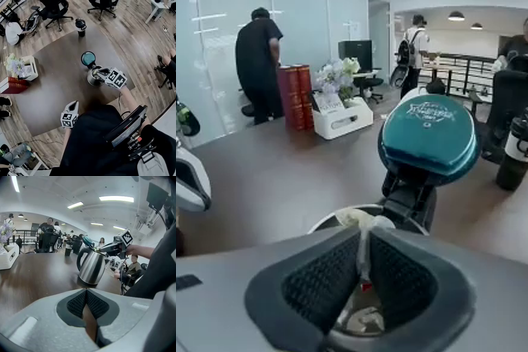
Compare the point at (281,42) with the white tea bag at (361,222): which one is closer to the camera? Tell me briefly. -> The white tea bag at (361,222), by the look of it.
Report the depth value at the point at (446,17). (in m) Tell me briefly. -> It's 3.05 m away.
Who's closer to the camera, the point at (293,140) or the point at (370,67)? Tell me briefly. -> The point at (293,140) is closer to the camera.
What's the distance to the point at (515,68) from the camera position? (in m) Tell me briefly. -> About 0.77 m.
